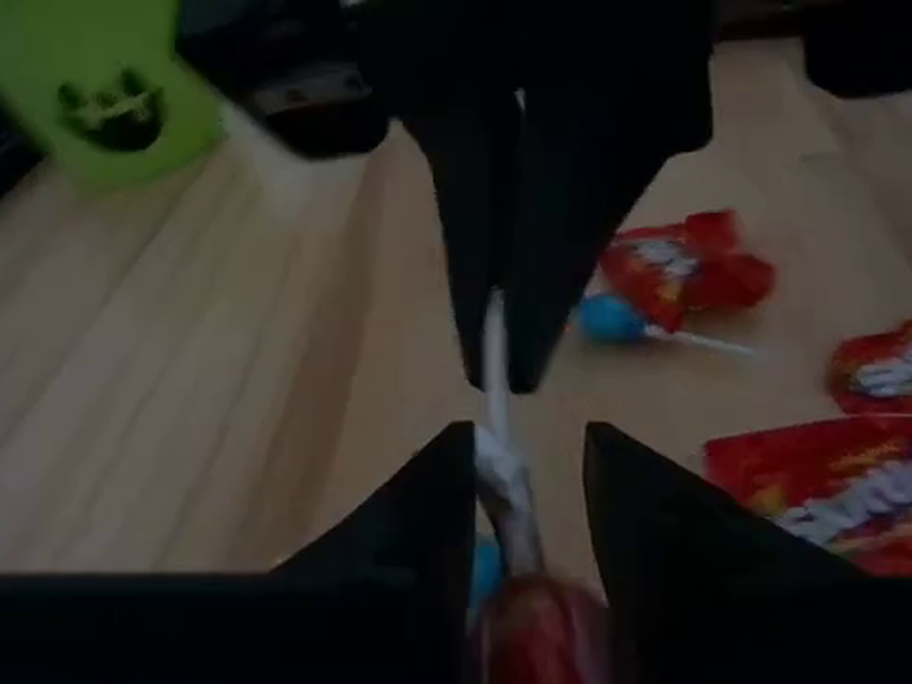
* **fingertip-to-white stick located at (498, 407) lateral offset:** 0.7 centimetres to the left
* **the white stick located at (498, 407) forward separation from fingertips along the tool axis:** 0.6 centimetres
* **the blue lollipop located at (612, 322) lateral side vs the fingertips:** right
* **axial distance tip to the blue lollipop located at (612, 322):** 14.5 centimetres
